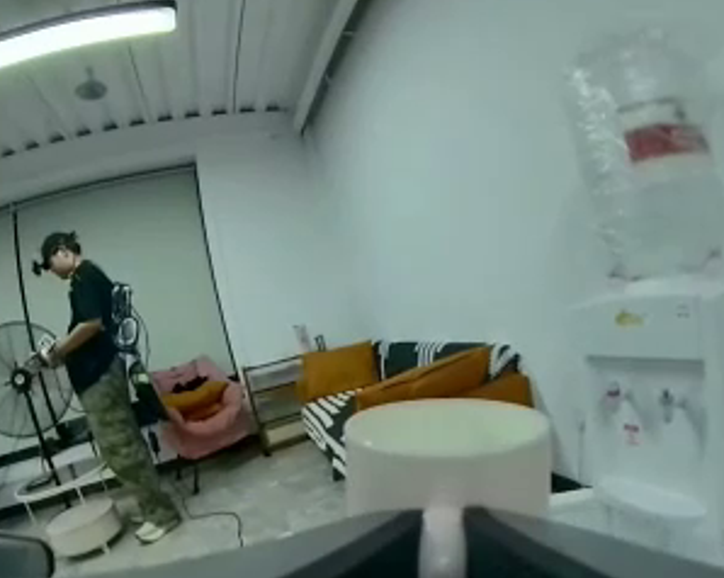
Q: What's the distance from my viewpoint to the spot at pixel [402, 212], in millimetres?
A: 2028 mm
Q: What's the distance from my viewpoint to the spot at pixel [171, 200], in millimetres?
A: 3245 mm
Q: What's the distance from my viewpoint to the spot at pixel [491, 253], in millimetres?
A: 1372 mm
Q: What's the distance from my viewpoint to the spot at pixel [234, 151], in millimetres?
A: 3272 mm
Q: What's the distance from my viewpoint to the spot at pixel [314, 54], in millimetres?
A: 2674 mm
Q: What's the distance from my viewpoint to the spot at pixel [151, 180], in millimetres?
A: 3217 mm
